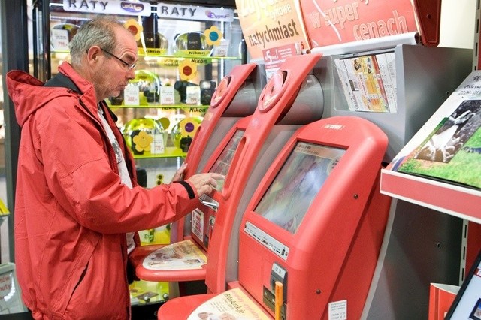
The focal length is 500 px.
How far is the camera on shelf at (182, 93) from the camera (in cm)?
404.3
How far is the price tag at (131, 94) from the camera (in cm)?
388.7
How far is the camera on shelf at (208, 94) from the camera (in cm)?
409.0
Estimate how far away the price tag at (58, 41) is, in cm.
363.9
